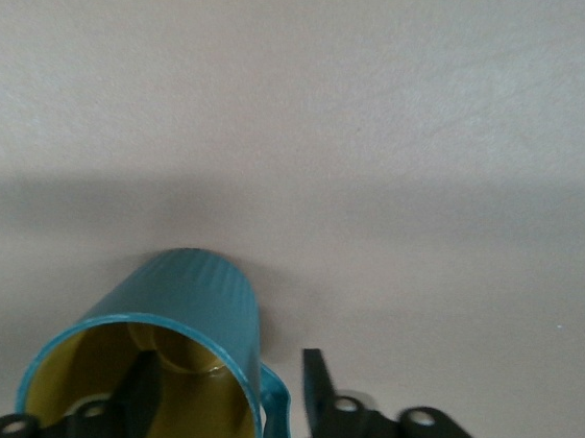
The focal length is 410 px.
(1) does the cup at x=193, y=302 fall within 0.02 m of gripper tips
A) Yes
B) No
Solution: B
